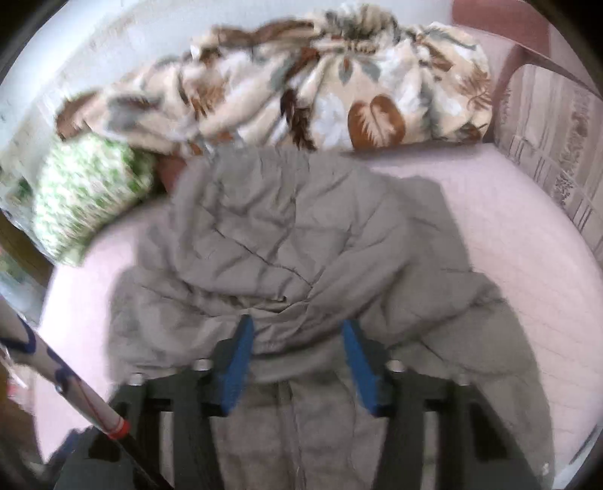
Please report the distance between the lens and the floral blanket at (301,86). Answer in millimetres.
337 mm
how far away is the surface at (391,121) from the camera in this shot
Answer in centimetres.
34.6 cm
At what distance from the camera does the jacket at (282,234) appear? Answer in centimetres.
20.0 cm
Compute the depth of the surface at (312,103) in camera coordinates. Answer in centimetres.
35.1 cm
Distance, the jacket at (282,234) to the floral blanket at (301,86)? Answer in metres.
0.324 m
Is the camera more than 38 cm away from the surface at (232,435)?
no
